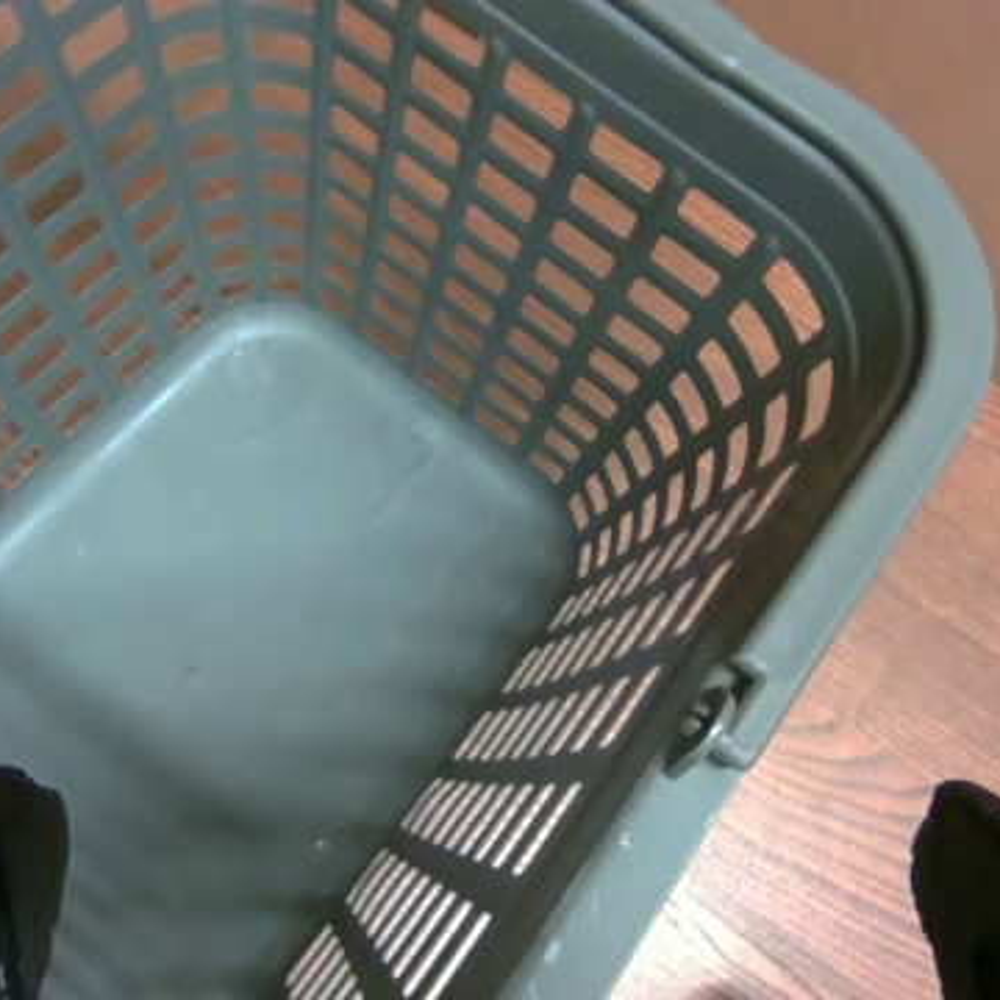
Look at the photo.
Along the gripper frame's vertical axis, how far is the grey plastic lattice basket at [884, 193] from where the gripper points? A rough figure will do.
42 mm up.
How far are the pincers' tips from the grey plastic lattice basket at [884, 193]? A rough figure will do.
207 mm.
